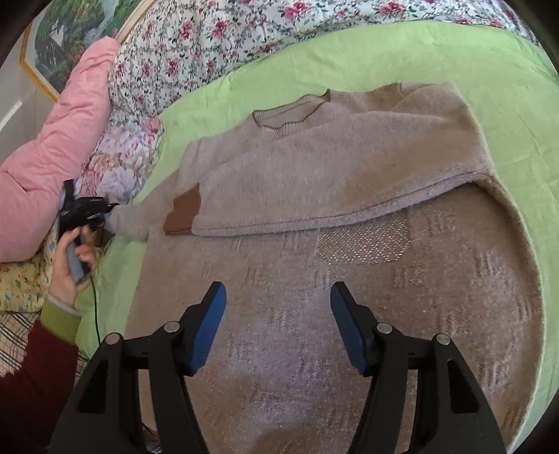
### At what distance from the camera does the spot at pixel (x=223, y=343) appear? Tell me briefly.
It's roughly 166mm from the lens.

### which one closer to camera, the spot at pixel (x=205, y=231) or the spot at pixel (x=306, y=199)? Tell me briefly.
The spot at pixel (x=306, y=199) is closer.

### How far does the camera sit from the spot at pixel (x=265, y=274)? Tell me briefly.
About 179mm from the camera.

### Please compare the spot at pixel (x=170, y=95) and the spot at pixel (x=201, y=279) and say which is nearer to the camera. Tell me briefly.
the spot at pixel (x=201, y=279)

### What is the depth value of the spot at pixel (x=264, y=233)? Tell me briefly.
Close to 200mm.

